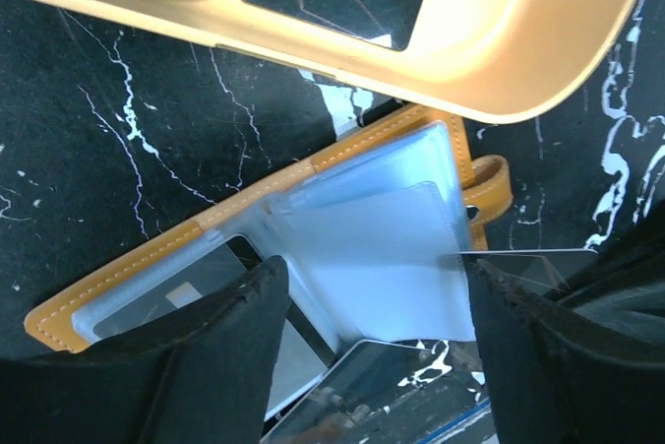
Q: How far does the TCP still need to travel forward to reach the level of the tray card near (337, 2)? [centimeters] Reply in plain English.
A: In the pointing direction, the distance still to close between the jaws and the tray card near (337, 2) is 4.1 cm.
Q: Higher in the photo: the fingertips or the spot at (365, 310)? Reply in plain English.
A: The fingertips are higher in the photo.
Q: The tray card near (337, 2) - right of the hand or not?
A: No.
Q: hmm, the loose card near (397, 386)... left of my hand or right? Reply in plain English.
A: With the gripper as reference, the loose card near (397, 386) sits to the right.
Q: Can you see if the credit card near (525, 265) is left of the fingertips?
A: No.
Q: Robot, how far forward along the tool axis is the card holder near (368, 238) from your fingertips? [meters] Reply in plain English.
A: Along where the gripper points, the separation between its tips and the card holder near (368, 238) is 0.012 m.
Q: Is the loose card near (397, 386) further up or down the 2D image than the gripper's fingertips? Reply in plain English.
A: In the 2D image, the loose card near (397, 386) appears further down.
